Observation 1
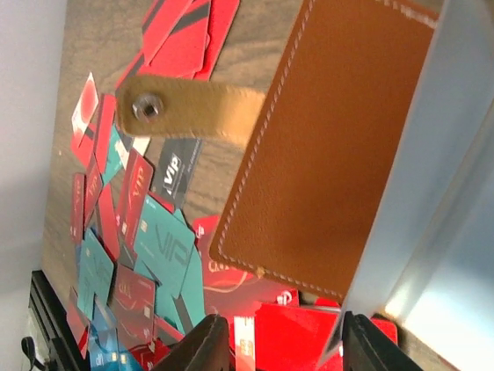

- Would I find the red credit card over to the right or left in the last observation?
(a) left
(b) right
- (a)
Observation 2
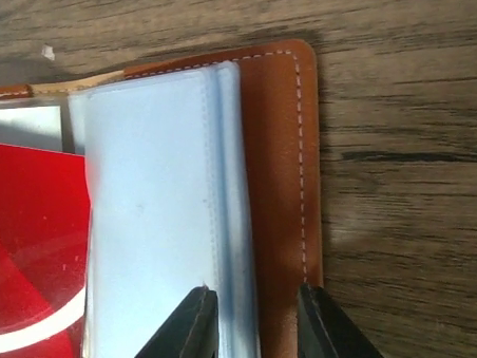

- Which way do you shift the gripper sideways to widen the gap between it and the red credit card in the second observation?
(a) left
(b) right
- (b)
